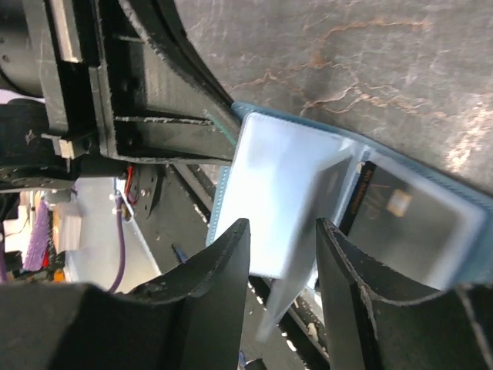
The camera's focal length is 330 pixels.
In this wrist-cam shot, is the black VIP card located at [399, 223] right of the fingers? Reply YES or NO.
YES

What forward distance along the tool axis separates the fingertips from the black VIP card located at [399, 223]? [cm] Round it. Number only.
1

